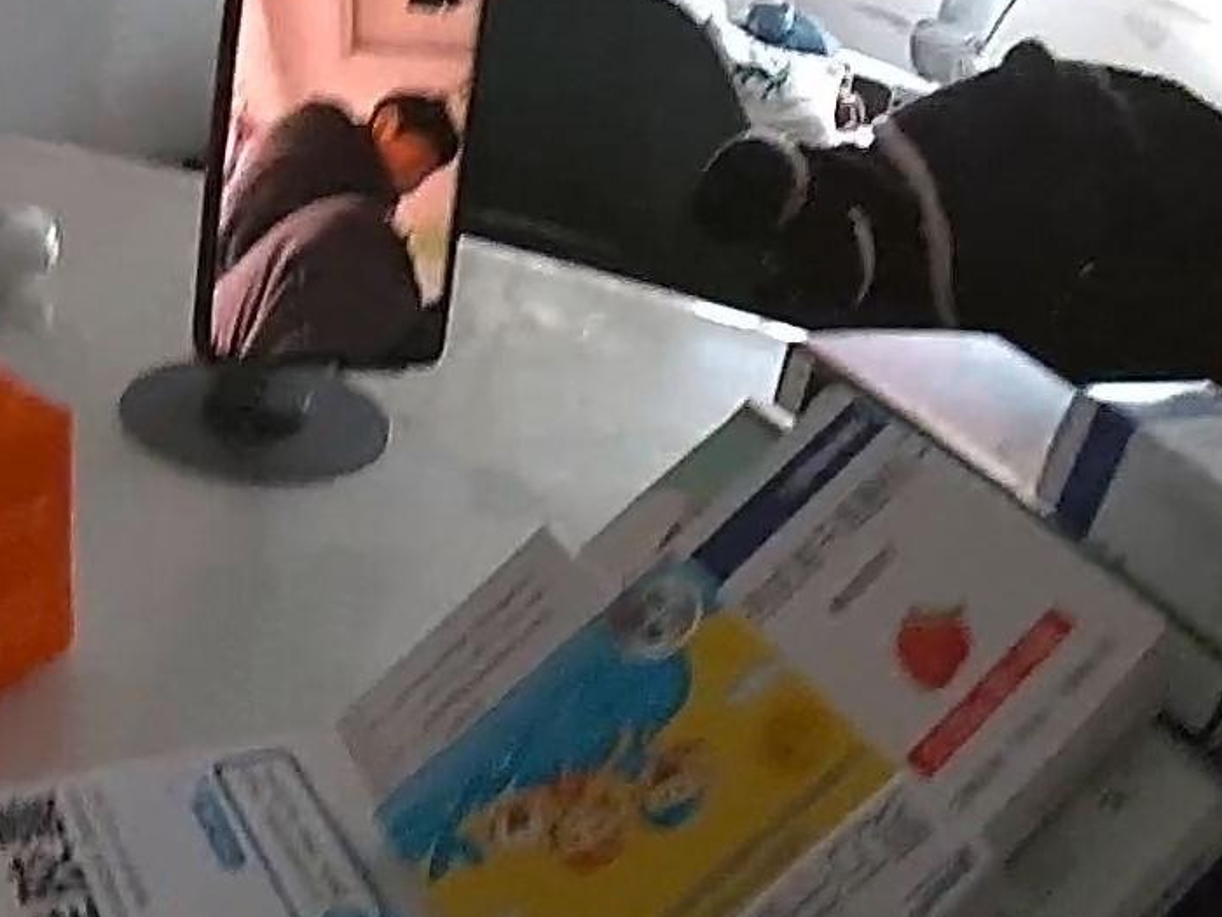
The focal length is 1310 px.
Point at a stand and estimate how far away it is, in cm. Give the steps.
Position in the image: (264, 427)
Endpoints: (120, 419), (387, 427)
Size in pixels = sqrt((387 - 120)^2 + (427 - 419)^2) = 267 px
True size ≈ 8.3 cm
Distance = focal length * true size / size in pixels = 1310 * 8.3 / 267 = 40.7 cm
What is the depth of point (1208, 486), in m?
0.21
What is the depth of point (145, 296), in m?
0.45
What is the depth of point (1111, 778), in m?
0.21
